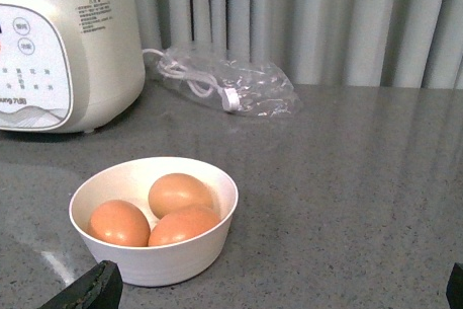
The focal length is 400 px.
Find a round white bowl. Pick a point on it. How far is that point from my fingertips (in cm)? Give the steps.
Where the fingertips would meet: at (276, 273), depth ≈ 10.0 cm
Round white bowl: at (173, 263), depth ≈ 25.7 cm
Forward = object depth − fingertip depth = 25.7 − 10.0 = 15.7 cm
Right of the fingertips ≈ -5.3 cm
Down from the fingertips ≈ 2.9 cm
Distance = √(forward² + right² + down²) = √(15.7² + (-5.3)² + 2.9²) = 16.8 cm
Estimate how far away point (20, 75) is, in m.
0.417
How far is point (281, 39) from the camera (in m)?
0.684
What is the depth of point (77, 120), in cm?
45.5
